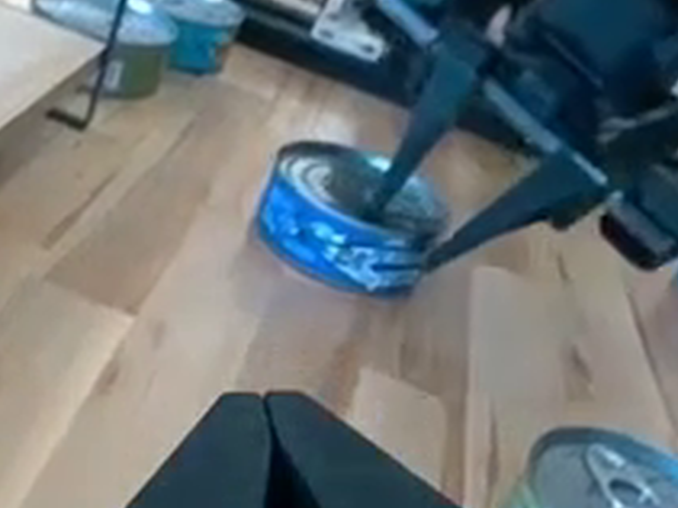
What distance is the spot at (637, 419) from the camera at?

Roughly 46.7 centimeters from the viewpoint.

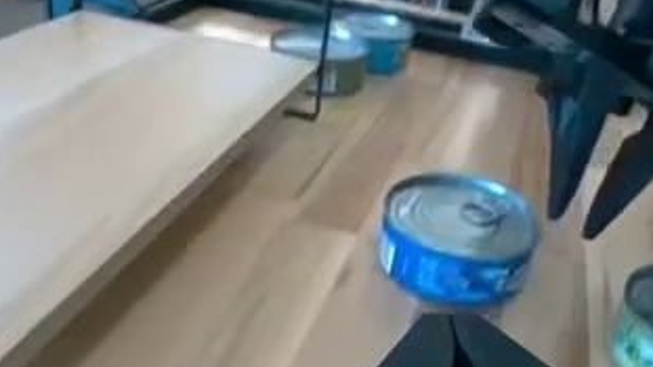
What distance is the spot at (551, 258) from the camera at?

Roughly 38.6 centimeters from the viewpoint.

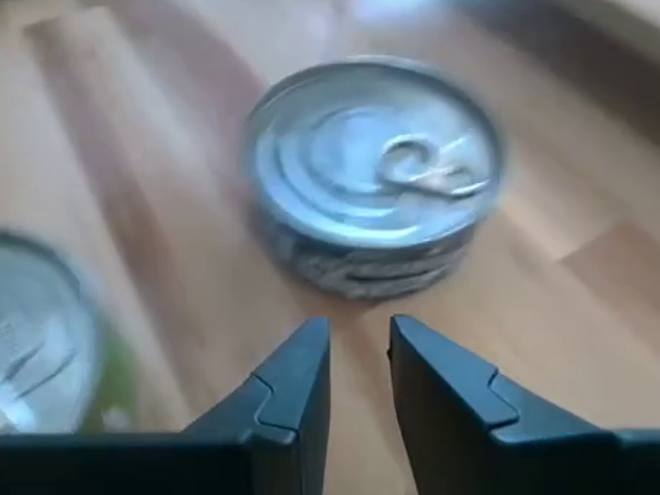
What distance is the spot at (147, 373) from the camera at?

Roughly 14.0 centimeters from the viewpoint.

